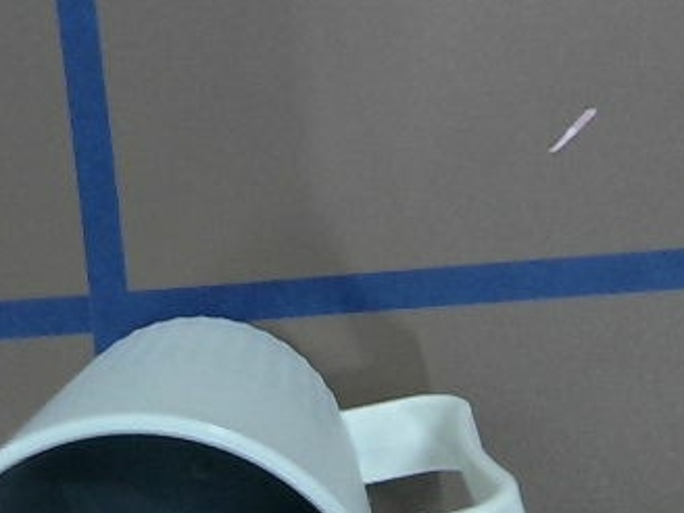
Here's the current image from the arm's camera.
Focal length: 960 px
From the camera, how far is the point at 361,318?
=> 9.8 inches
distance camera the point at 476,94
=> 9.5 inches
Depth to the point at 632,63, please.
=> 9.5 inches
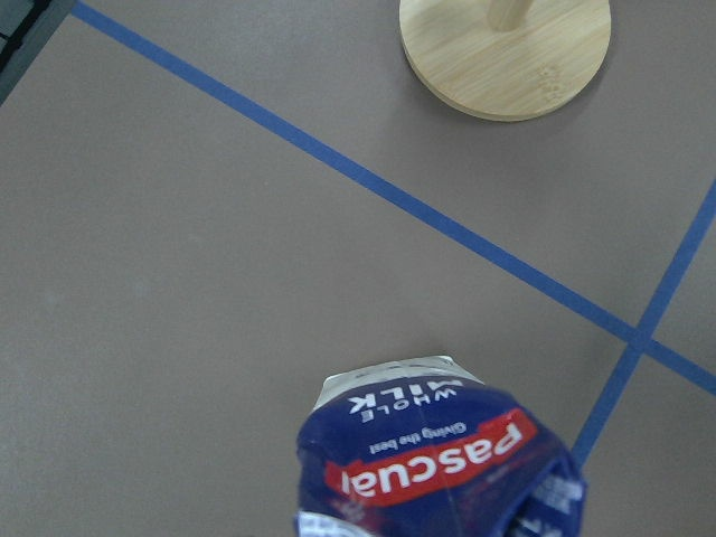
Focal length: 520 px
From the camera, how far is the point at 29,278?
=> 11.8 inches
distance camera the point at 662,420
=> 11.6 inches
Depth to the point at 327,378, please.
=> 11.6 inches
